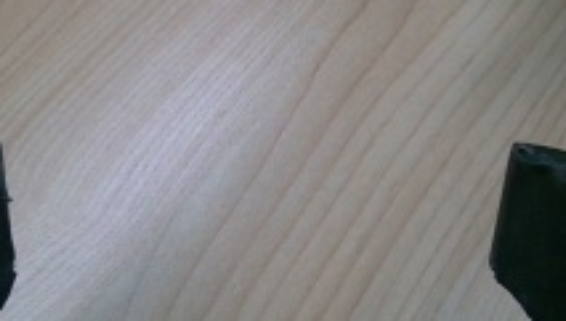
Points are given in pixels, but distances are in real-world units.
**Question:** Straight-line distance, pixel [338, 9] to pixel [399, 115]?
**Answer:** 4 centimetres

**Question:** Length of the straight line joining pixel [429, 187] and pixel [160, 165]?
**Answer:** 8 centimetres

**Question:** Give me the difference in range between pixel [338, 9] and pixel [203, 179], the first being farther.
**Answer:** 4 centimetres

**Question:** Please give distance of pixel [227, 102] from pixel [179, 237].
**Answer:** 5 centimetres

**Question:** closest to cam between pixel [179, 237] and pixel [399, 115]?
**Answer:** Pixel [179, 237]

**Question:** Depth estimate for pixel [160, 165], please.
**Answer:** 17 centimetres

